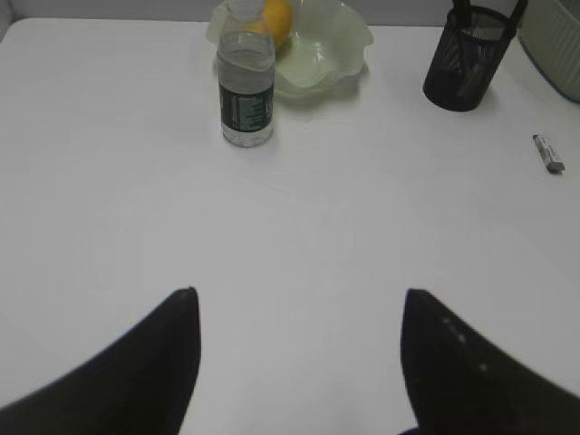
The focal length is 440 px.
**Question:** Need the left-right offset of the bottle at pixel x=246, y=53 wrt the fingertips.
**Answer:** 0.046 m to the left.

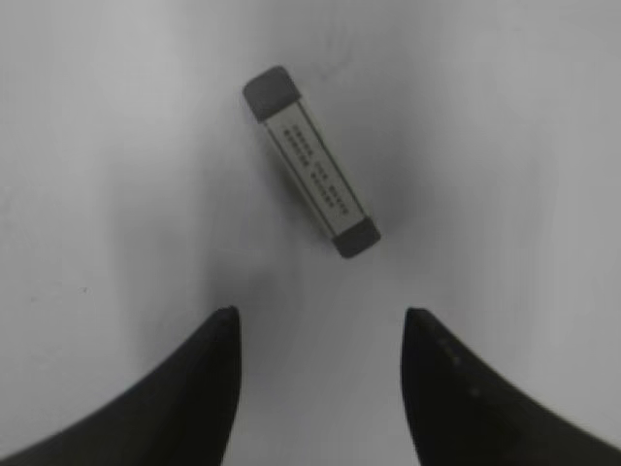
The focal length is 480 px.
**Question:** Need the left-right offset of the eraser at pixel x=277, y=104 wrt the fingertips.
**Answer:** 0.013 m to the left.

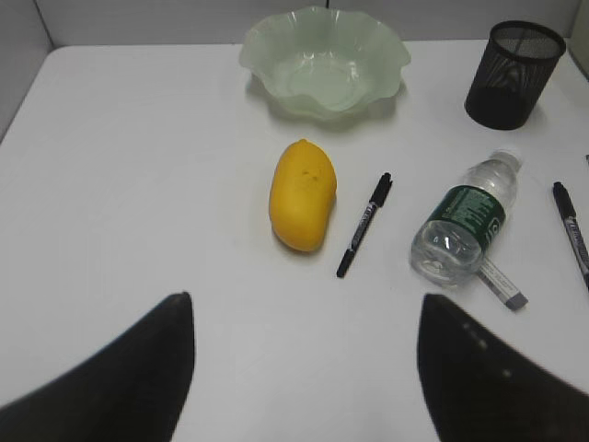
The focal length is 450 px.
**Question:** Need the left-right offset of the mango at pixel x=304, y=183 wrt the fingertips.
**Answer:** 0.005 m to the right.

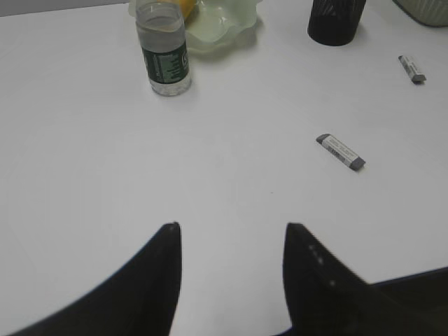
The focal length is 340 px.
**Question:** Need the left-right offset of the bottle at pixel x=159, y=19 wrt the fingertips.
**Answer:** 0.081 m to the left.

